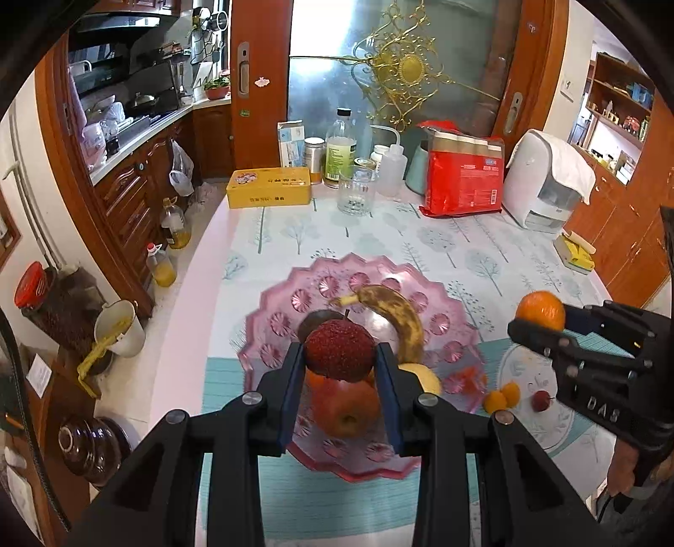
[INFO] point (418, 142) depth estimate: 598 millimeters
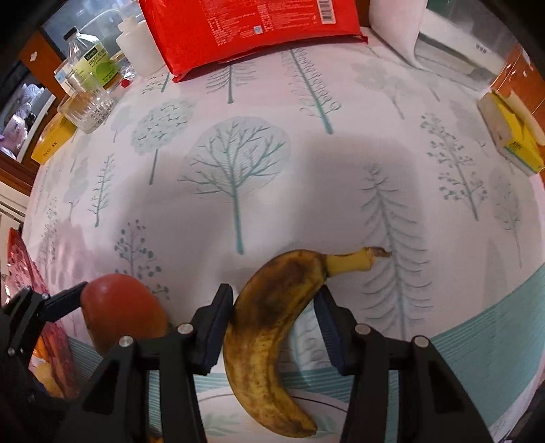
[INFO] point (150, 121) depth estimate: 191 millimeters
